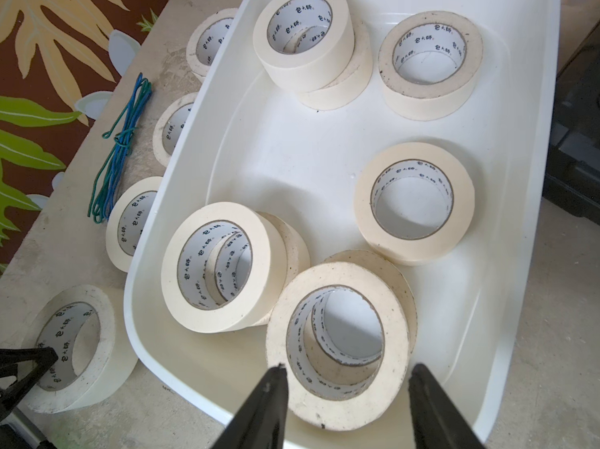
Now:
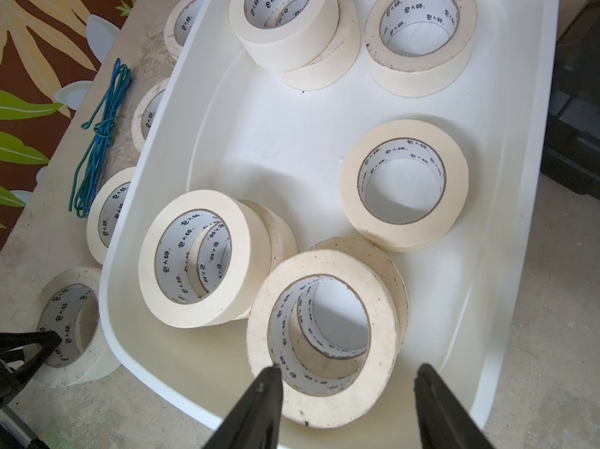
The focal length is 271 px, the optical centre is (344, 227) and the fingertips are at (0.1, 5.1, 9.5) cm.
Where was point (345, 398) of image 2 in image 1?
[359, 403]
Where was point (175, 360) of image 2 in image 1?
[194, 363]
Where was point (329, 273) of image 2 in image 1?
[345, 284]
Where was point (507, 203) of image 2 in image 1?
[511, 224]
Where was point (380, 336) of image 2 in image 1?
[393, 344]
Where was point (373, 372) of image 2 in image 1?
[386, 378]
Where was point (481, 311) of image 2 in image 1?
[487, 323]
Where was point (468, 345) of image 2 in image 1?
[473, 355]
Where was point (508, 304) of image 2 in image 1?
[513, 318]
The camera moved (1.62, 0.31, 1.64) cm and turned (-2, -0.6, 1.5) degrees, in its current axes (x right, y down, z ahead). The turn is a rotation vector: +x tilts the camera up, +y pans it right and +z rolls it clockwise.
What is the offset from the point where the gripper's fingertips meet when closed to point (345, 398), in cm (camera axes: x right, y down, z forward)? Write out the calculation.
Same point in image 1: (359, 403)
Lens distortion: small
Without the rotation = (359, 403) rotated by (2, 0.6, -1.5) degrees = (366, 389)
Parallax in x = 366 - 345 = 21 px
Pixels from centre = 366 - 344 = 22 px
Depth = (focal length × move right - pixels from centre × move ahead) / parallax = (271 × 1.62 - 22 × 1.64) / 21 = (439.02 - 36.08) / 21 = 402.94 / 21 = 19.2 cm
Right of the camera ≈ 0.0 cm
Down from the camera ≈ 11.4 cm
Offset = (right, down, depth) - fingertips = (0.0, 11.4, 19.2) - (0.1, 5.1, 9.5) = (-0.1, 6.3, 9.7) cm
Between the fingers? no
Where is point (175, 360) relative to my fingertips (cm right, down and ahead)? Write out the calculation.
Same point in image 1: (194, 363)
Lens distortion: small
Without the rotation = (194, 363) rotated by (2, 0.6, -1.5) degrees = (204, 354)
Parallax in x = 204 - 175 = 29 px
Pixels from centre = 204 - 344 = -140 px
Depth = (focal length × move right - pixels from centre × move ahead) / parallax = (271 × 1.62 - (-140) × 1.64) / 29 = (439.02 - (-229.6)) / 29 = 668.62 / 29 = 23.1 cm
Right of the camera ≈ -14.5 cm
Down from the camera ≈ 10.6 cm
Offset = (right, down, depth) - fingertips = (-14.5, 10.6, 23.1) - (0.1, 5.1, 9.5) = (-14.6, 5.5, 13.6) cm
Between the fingers? no
